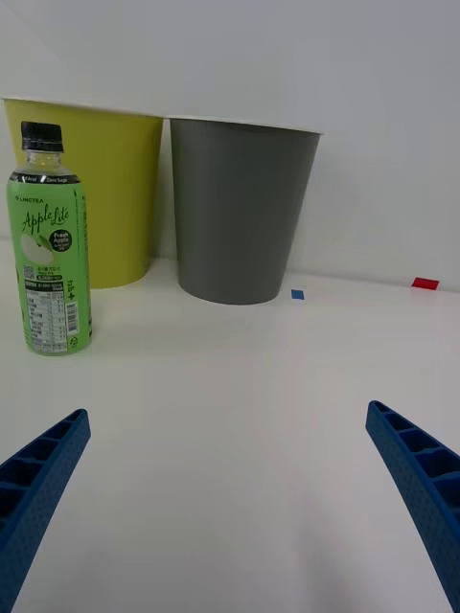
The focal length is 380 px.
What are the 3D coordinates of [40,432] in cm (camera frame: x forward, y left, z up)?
(27.6, 13.9, -9.3)

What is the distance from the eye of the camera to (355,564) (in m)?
0.210

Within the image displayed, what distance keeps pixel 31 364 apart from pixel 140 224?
0.836 feet

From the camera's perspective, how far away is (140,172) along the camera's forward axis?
0.487 metres

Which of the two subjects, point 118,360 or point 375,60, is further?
point 375,60

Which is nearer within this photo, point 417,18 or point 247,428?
point 247,428

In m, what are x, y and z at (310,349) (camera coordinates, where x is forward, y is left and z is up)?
(0.432, -0.093, -0.048)

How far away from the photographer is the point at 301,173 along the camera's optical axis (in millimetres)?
465

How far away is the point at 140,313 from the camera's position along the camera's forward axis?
1.543 feet

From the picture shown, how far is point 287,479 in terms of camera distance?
259mm

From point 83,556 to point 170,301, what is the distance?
344 millimetres

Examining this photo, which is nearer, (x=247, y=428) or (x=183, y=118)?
(x=247, y=428)

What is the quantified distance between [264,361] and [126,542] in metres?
0.225

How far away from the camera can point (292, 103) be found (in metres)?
0.557

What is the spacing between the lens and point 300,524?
0.753 feet

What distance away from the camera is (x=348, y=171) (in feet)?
1.966

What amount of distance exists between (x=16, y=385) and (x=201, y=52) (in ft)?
1.645

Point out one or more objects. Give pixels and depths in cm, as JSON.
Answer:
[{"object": "green bottle", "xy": [50, 251], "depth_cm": 32.0}]
